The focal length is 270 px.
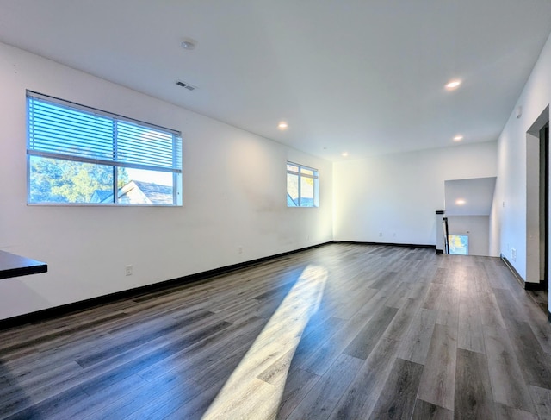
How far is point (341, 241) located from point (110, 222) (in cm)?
700

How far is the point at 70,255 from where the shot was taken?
301 cm

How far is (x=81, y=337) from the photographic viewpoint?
7.74 feet

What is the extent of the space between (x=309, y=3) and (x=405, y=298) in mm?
3225

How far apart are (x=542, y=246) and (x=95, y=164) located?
5.92 meters

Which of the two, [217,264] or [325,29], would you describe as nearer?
[325,29]

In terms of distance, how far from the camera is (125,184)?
3.55 metres

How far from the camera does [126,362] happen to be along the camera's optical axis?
195cm

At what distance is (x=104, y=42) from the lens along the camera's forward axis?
2.60m

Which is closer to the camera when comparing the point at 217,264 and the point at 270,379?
the point at 270,379

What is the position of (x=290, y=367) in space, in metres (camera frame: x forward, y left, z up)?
(1.85, -0.10, -1.08)

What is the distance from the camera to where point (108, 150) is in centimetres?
338

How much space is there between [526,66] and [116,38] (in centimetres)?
442

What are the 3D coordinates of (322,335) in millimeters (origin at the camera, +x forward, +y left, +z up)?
(2324, -405, -1085)

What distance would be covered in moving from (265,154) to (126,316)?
4182 millimetres

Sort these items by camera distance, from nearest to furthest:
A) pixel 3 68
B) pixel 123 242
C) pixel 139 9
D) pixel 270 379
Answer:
pixel 270 379 → pixel 139 9 → pixel 3 68 → pixel 123 242

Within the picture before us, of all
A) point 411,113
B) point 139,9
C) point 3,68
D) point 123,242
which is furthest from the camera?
point 411,113

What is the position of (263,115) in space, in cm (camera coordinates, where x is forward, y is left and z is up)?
(459, 20, 161)

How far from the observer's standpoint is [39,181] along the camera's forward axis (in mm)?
2869

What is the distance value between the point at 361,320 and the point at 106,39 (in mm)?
3634

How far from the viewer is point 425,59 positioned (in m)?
2.94

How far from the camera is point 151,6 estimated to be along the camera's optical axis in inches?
84.7

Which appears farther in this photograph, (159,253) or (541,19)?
(159,253)
